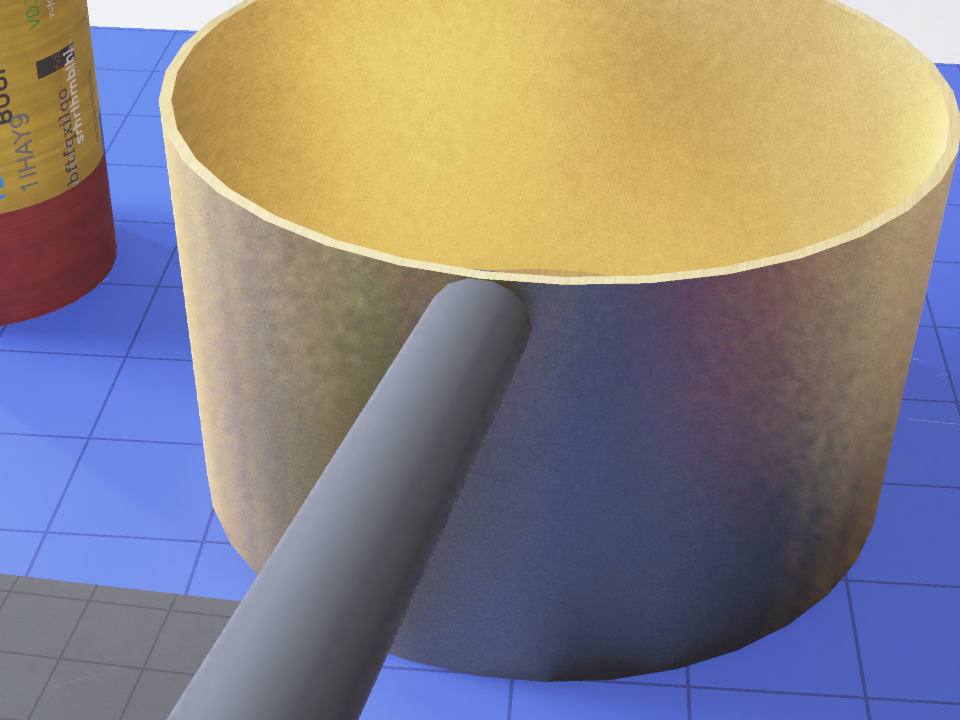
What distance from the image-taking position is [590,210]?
0.546 m

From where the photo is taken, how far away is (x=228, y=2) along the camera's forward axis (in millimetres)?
2979

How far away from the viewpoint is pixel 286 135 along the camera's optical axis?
49.1cm

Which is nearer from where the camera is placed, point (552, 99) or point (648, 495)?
point (648, 495)

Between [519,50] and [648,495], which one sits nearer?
[648,495]

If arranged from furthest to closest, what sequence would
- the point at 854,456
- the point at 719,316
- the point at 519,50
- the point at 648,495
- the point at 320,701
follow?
1. the point at 519,50
2. the point at 854,456
3. the point at 648,495
4. the point at 719,316
5. the point at 320,701

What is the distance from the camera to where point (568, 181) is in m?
0.541

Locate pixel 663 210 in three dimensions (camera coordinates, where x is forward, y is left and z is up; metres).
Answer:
(0.537, -0.060, 0.049)

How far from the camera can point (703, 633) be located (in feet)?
1.325

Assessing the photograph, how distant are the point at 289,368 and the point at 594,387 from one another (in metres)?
0.072

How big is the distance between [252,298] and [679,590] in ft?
0.399

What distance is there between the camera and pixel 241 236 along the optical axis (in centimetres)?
36.7

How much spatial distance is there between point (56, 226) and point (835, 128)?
0.244 metres

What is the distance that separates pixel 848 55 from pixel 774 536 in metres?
0.150

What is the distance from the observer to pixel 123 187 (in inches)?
24.12

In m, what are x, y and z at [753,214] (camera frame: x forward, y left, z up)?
(0.517, -0.086, 0.046)

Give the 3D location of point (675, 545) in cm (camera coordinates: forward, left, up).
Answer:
(38.3, -4.5, -4.3)

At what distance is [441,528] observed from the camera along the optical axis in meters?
0.264

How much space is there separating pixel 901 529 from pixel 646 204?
0.468 ft

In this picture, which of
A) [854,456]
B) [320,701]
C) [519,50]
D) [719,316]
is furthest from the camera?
[519,50]

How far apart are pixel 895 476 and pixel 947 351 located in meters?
0.072

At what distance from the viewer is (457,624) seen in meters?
0.396
